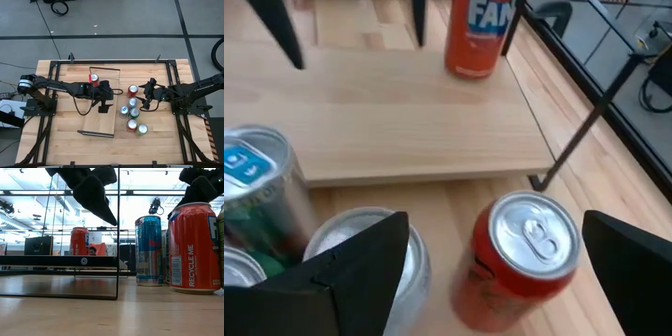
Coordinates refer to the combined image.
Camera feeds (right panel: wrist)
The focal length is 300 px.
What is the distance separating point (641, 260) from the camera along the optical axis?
72 mm

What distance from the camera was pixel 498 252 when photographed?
0.155 meters

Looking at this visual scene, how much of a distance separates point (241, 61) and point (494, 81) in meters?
0.275

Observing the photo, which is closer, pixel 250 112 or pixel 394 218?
pixel 394 218

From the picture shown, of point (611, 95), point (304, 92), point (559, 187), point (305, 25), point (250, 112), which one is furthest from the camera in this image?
point (305, 25)

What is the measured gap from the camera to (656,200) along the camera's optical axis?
35.5cm

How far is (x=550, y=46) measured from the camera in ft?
1.765

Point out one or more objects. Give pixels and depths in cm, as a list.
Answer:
- red can (525, 252): 15.5 cm
- silver can (415, 278): 14.4 cm

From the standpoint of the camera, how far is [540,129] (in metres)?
0.334

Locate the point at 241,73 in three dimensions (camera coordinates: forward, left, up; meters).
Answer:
(0.315, 0.205, 0.093)

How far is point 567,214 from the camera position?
0.566 feet

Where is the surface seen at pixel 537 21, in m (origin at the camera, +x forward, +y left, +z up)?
(0.566, -0.171, 0.281)

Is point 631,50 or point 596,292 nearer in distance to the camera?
point 631,50

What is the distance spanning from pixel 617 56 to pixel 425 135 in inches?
99.61

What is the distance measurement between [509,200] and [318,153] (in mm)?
179

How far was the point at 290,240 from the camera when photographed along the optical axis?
18.7 centimetres

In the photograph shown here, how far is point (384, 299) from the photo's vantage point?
0.085m

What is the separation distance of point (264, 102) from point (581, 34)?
266.6 cm
